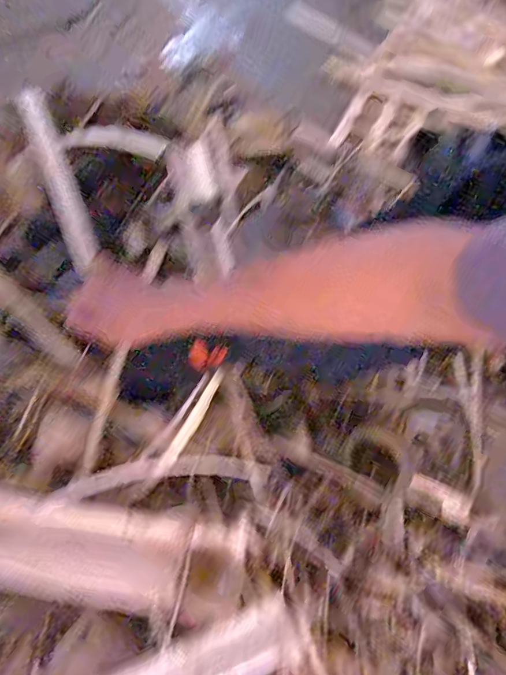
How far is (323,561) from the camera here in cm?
47.1

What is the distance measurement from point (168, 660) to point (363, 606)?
0.631 feet

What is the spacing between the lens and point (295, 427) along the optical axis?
1.737 feet

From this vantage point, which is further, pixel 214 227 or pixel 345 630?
pixel 214 227

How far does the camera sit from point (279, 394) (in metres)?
0.546

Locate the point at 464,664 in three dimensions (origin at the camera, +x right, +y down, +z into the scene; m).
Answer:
(0.206, 0.318, 0.452)

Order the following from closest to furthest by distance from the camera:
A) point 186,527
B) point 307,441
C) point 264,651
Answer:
point 264,651 → point 186,527 → point 307,441

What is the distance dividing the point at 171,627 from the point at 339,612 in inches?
6.38

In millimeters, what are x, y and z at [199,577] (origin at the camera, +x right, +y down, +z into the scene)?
(-51, 230, 445)

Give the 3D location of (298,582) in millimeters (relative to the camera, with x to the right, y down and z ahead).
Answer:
(44, 239, 454)

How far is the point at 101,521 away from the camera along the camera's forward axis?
1.577 ft

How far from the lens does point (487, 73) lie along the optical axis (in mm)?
798

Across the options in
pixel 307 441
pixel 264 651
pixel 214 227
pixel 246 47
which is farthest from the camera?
pixel 246 47

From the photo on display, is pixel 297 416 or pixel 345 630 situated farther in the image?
pixel 297 416

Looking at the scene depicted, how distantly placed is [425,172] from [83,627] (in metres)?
0.721

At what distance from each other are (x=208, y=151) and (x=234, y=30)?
44.6 cm

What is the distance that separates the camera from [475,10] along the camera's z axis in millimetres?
919

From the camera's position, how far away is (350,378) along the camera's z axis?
56.2 cm

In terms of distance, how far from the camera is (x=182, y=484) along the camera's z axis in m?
0.487

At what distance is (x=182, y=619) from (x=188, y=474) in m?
0.129

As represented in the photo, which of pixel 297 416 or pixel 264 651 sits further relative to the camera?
pixel 297 416

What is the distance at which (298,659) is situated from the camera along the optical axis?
422 millimetres

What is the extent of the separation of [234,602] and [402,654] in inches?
6.76
